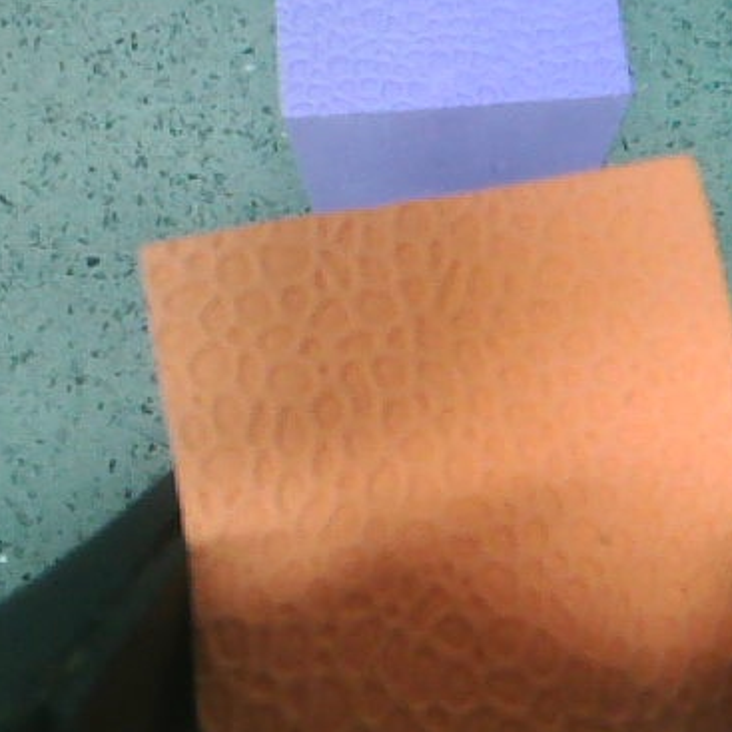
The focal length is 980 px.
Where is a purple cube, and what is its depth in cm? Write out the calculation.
Position in the image: (453, 62)
Opposite edges: (278, 34), (616, 6)
Apparent size = √((616 - 278)² + (34 - 6)²) = 339 px
True size ≈ 5.9 cm
Distance from the camera = focal length × true size / apparent size = 980 × 5.9 / 339 = 17.1 cm
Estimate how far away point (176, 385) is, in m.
0.092
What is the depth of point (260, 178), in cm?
22.4
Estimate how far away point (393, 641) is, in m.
0.091
